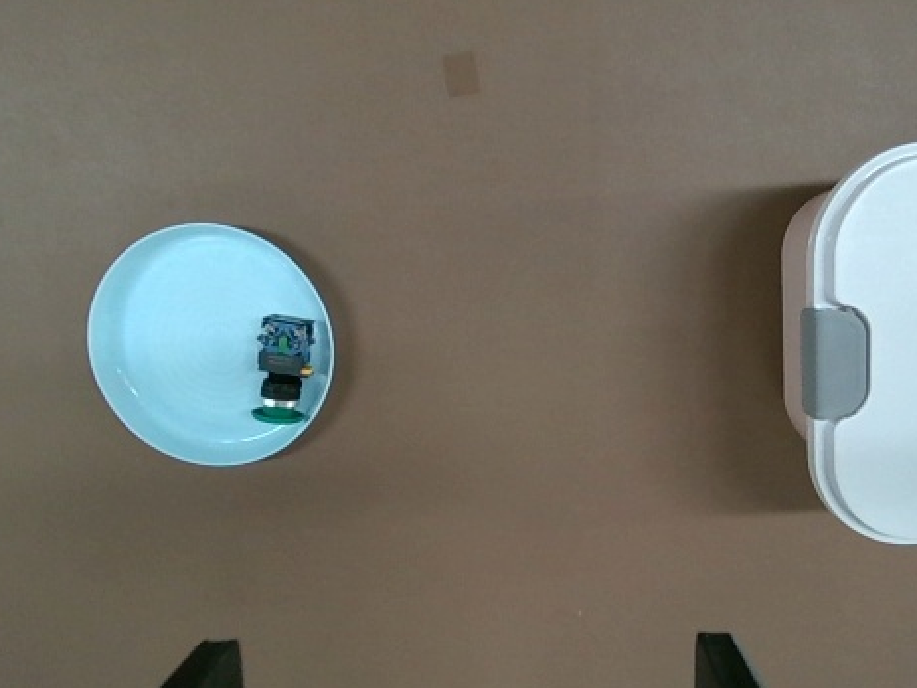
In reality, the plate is 186 millimeters wide.
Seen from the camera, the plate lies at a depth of 581 millimeters.
